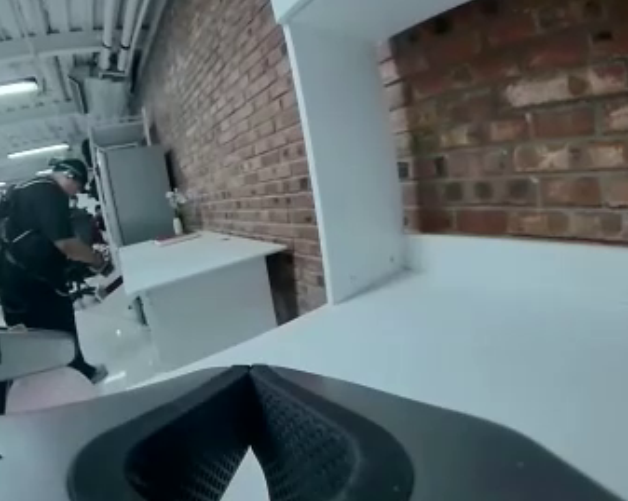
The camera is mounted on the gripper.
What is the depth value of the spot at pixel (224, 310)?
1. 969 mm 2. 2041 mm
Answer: 1. 969 mm
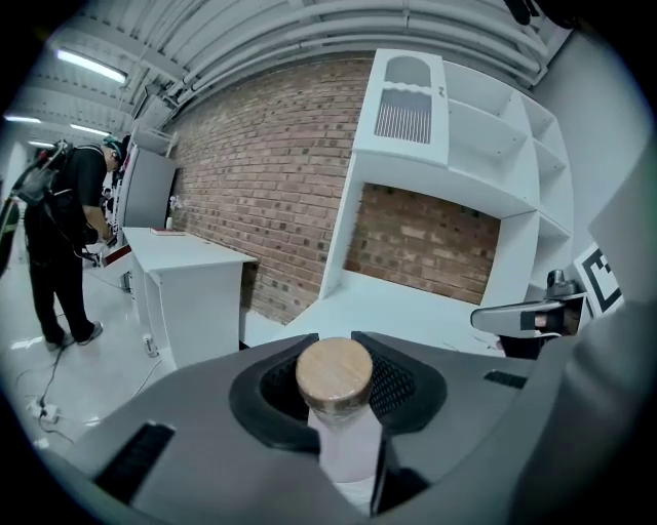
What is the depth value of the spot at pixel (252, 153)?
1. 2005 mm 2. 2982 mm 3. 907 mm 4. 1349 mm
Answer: 3. 907 mm
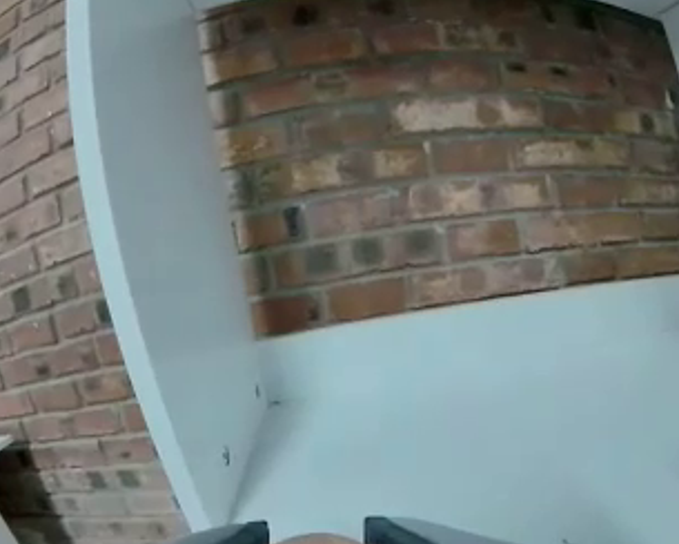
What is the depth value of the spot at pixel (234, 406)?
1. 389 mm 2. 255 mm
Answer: 2. 255 mm
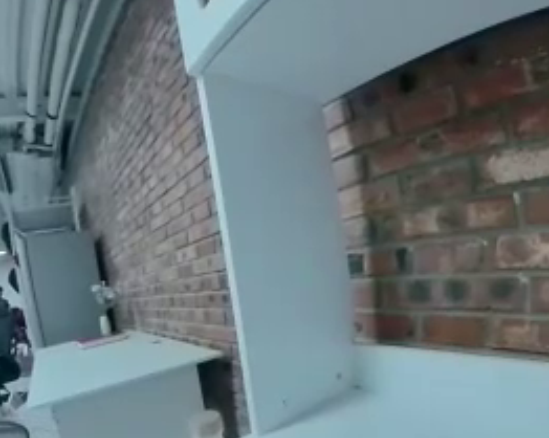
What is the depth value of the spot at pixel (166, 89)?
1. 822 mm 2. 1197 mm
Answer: 2. 1197 mm
